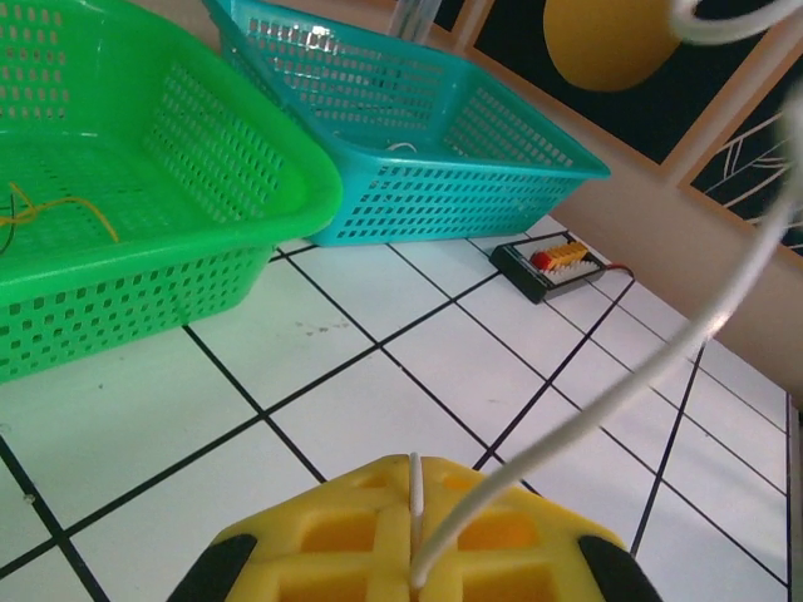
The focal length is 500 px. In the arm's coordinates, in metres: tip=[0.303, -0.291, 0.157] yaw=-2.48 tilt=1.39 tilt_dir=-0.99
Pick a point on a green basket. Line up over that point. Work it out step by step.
Green basket: pixel (151, 289)
Where the gripper would land: below the image
Error right in the image ≈ -0.087 m
Error up in the image ≈ 0.125 m
Image right, in the arm's axes = (cos(yaw), sin(yaw)) = (cos(-2.48), sin(-2.48)) = (-0.789, -0.614)
Image up, in the arm's axes = (-sin(yaw), cos(yaw)) = (0.614, -0.789)
Move = error right · image right + error up · image up = -0.087 · (-0.789, -0.614) + 0.125 · (0.614, -0.789) = (0.145, -0.045) m
New position = tip + move = (0.303, -0.291) + (0.145, -0.045) = (0.448, -0.336) m
Distance to move = √(0.145² + (-0.045)²) = 0.152 m
Lined up already (within 0.02 m)? 0.152 ≥ 0.02, so no
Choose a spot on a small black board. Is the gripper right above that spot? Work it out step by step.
Small black board: pixel (558, 264)
Where the gripper would land: below the image
Error right in the image ≈ 0.219 m
Error up in the image ≈ 0.371 m
Image right, in the arm's axes = (cos(yaw), sin(yaw)) = (cos(-2.48), sin(-2.48)) = (-0.789, -0.614)
Image up, in the arm's axes = (-sin(yaw), cos(yaw)) = (0.614, -0.789)
Move = error right · image right + error up · image up = 0.219 · (-0.789, -0.614) + 0.371 · (0.614, -0.789) = (0.055, -0.427) m
New position = tip + move = (0.303, -0.291) + (0.055, -0.427) = (0.358, -0.718) m
Distance to move = √(0.055² + (-0.427)²) = 0.431 m
Lined up (within 0.02 m)? 0.431 ≥ 0.02, so no
